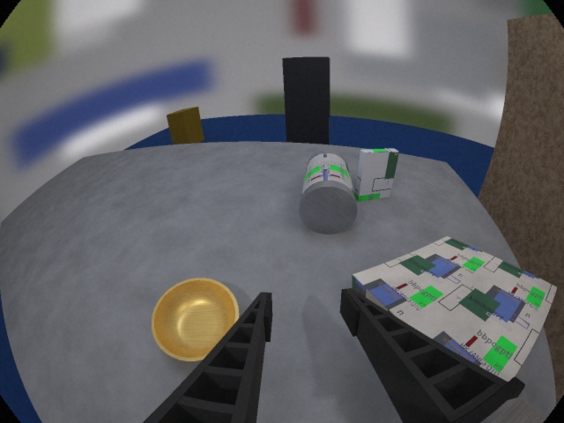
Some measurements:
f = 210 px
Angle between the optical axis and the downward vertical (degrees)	54
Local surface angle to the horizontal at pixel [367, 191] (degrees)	90
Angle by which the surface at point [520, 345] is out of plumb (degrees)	68
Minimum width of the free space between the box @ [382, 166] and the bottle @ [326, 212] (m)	0.011
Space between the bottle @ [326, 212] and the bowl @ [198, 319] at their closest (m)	0.120
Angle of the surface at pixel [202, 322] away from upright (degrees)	90
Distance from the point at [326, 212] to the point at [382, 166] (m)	0.128
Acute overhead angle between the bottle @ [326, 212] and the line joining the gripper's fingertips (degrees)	80
